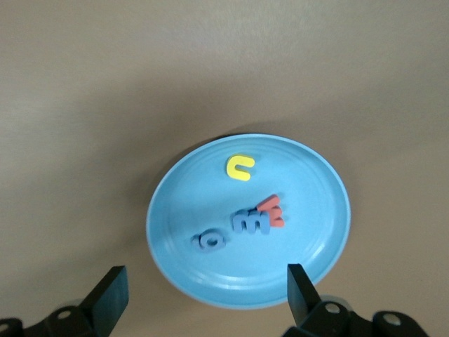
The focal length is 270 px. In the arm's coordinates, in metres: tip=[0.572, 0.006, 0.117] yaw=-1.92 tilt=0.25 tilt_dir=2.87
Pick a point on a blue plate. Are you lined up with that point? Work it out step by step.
Blue plate: at (197, 199)
Spot straight below the gripper: (211, 189)
Error right in the picture ≈ -0.014 m
Error up in the picture ≈ -0.011 m
Picture right, in the arm's axes = (cos(yaw), sin(yaw)) = (cos(-1.92), sin(-1.92)) = (-0.342, -0.940)
Picture up, in the arm's axes = (-sin(yaw), cos(yaw)) = (0.940, -0.342)
Move = error right × picture right + error up × picture up = -0.014 × (-0.342, -0.940) + (-0.011) × (0.940, -0.342) = (-0.006, 0.017) m
Target = tip + move = (0.572, 0.006) + (-0.006, 0.017) = (0.566, 0.023) m
Distance to move = √((-0.006)² + 0.017²) = 0.018 m
Lined up (within 0.02 m)? 0.018 < 0.02, so yes
